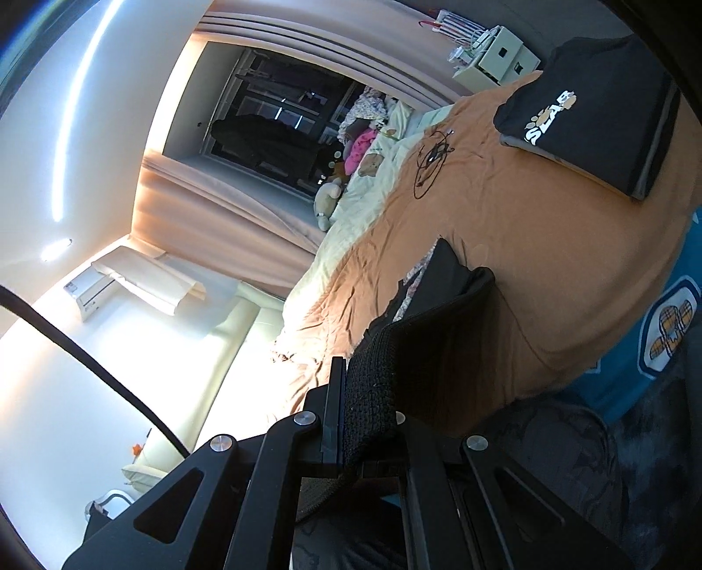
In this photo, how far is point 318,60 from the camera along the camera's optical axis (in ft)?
4.076

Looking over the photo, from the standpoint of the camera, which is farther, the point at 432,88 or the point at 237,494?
the point at 432,88

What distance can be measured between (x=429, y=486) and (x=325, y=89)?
2406 millimetres

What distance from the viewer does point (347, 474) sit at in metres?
0.069

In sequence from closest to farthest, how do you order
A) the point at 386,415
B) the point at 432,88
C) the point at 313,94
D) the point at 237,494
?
the point at 237,494
the point at 386,415
the point at 432,88
the point at 313,94

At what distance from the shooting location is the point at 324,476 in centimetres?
6.8

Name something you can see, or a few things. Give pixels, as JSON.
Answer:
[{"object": "small white cabinet", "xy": [500, 57]}, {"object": "black garment", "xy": [443, 298]}, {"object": "bed", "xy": [505, 228]}]

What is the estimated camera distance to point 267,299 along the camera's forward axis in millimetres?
2130

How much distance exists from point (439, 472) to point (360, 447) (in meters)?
0.023

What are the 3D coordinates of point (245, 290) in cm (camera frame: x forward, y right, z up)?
(214.5, -83.5, 6.6)

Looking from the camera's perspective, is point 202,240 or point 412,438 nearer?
point 412,438

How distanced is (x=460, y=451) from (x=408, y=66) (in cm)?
185.7

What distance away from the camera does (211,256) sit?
2037 millimetres

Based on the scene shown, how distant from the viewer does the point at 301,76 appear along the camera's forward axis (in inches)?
67.91

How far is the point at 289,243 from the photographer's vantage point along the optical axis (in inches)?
75.58

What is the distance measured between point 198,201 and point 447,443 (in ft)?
7.286

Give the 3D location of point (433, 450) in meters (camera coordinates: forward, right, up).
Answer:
(0.066, 0.024, -0.043)

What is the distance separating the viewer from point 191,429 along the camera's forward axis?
114.2cm
